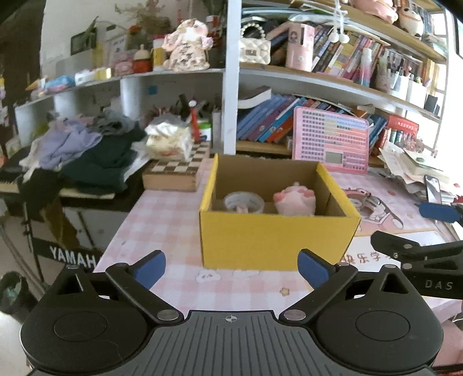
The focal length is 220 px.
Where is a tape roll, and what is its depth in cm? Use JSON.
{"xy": [244, 202], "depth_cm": 47.2}
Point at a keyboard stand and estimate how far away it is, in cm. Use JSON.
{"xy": [72, 257], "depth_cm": 79.5}
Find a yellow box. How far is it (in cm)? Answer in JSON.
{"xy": [275, 243], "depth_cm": 31.1}
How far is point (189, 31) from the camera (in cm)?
50.4
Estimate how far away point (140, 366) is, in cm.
3.5
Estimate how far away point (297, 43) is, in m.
0.518
